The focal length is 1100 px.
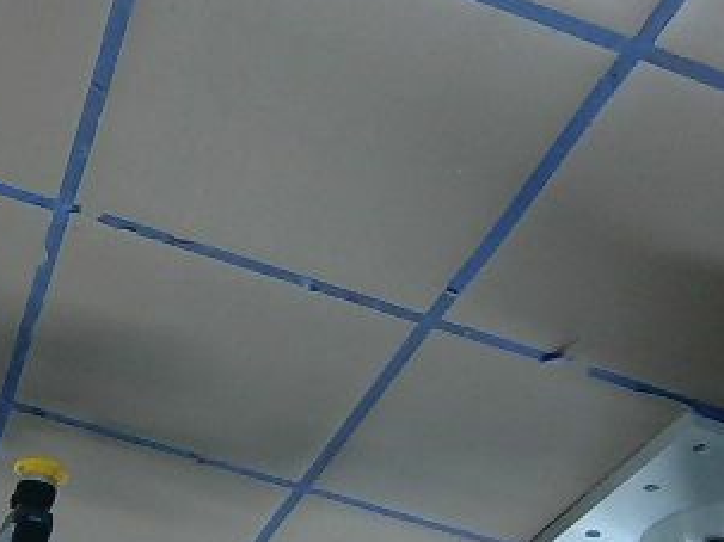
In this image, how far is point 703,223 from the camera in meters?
0.629

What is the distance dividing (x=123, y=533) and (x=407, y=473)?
0.924ft

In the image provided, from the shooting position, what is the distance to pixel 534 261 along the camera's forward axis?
0.663 m

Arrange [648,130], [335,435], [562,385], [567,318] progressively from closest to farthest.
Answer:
[648,130] → [567,318] → [562,385] → [335,435]

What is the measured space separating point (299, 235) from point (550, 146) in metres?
0.160

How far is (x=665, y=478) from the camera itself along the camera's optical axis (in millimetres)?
823

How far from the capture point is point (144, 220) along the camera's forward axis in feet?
2.156

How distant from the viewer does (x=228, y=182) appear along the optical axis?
0.628 metres

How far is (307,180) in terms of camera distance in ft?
2.041

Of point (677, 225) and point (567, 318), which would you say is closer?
point (677, 225)

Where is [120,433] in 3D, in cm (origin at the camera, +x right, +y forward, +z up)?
(-18.5, 85.3, -12.4)

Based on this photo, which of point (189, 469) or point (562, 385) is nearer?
point (562, 385)

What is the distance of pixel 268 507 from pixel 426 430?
18.0 cm

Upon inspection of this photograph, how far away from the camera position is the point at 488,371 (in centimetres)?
75.1

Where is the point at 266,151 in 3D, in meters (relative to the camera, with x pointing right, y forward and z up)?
(-0.053, 0.607, 0.066)

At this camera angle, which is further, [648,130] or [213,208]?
[213,208]

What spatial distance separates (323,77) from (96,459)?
450 millimetres

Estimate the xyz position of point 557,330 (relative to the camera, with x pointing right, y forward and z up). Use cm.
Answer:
(12.3, 71.3, -3.7)

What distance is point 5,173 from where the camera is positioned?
633 millimetres

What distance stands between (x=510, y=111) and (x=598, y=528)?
0.432m

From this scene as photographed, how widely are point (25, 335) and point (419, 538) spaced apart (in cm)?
37.6

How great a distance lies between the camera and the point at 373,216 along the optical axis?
64.2 cm

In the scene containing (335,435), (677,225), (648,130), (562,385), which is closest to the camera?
(648,130)
